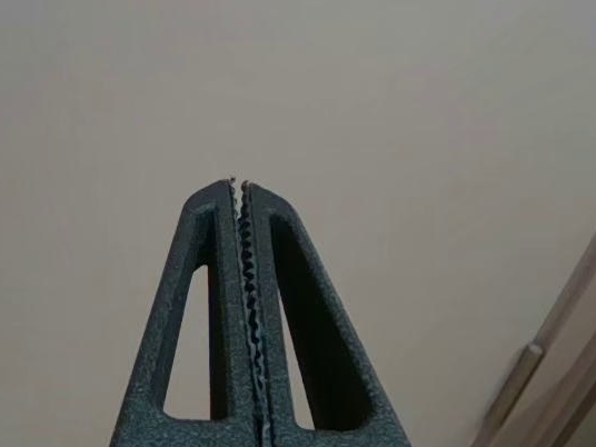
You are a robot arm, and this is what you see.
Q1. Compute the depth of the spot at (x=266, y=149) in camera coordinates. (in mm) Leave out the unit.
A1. 634

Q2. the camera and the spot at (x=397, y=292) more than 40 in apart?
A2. no

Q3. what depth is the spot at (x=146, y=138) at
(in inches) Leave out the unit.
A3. 24.2

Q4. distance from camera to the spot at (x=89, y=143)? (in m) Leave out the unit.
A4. 0.611

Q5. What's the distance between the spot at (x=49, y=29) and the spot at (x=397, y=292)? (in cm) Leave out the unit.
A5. 41.7

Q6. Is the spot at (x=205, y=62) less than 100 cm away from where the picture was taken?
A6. yes

